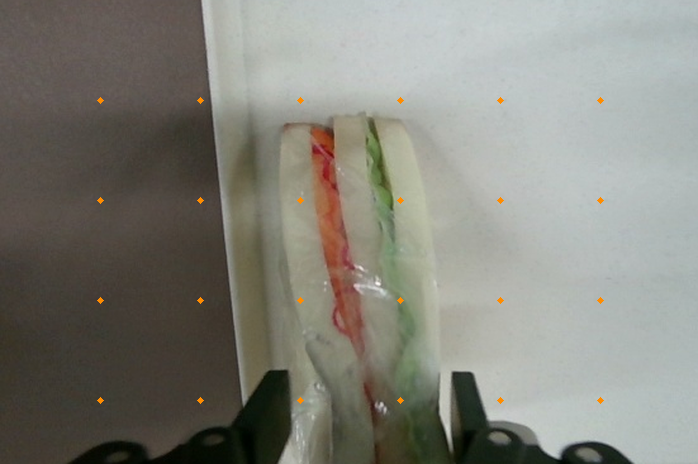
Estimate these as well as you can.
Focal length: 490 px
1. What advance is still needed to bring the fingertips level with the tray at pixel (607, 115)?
I'd say 5.0 cm.
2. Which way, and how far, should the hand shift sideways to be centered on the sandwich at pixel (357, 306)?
Close to 0.3 cm left.
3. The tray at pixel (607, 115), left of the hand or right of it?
Looks like right.
